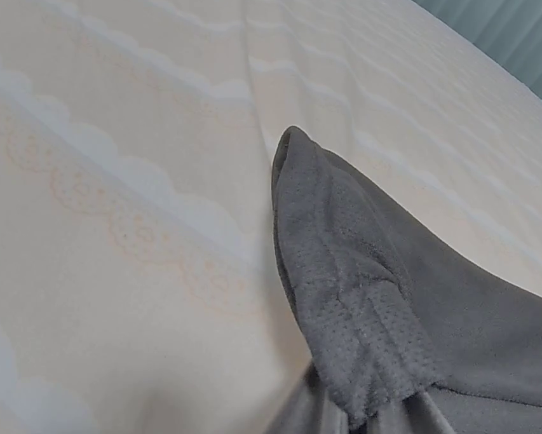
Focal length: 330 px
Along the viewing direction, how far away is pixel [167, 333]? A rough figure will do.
11 cm
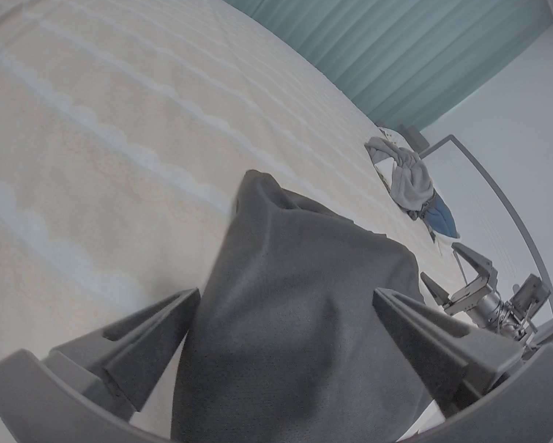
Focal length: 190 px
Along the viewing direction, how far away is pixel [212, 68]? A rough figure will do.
20 cm
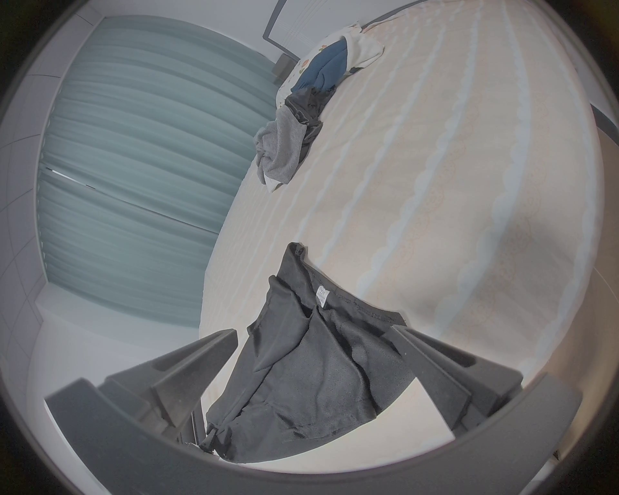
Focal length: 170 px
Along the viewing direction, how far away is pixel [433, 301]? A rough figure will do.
10 cm
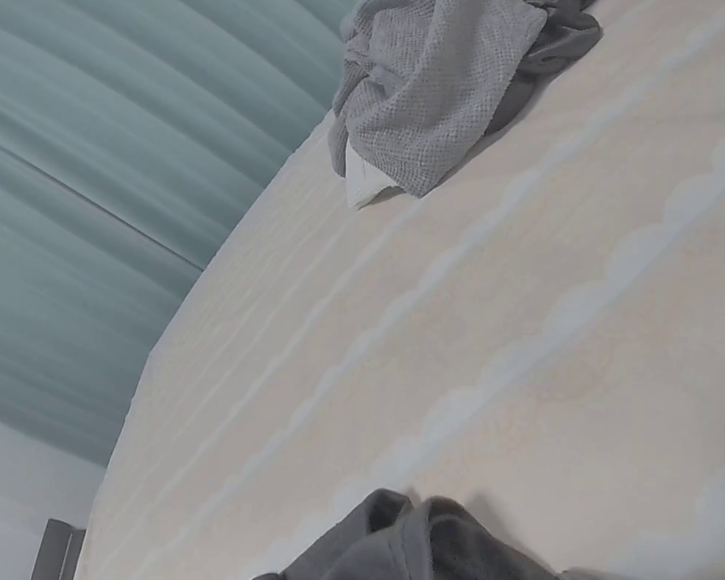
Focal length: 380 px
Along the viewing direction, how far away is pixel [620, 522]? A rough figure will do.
7 cm
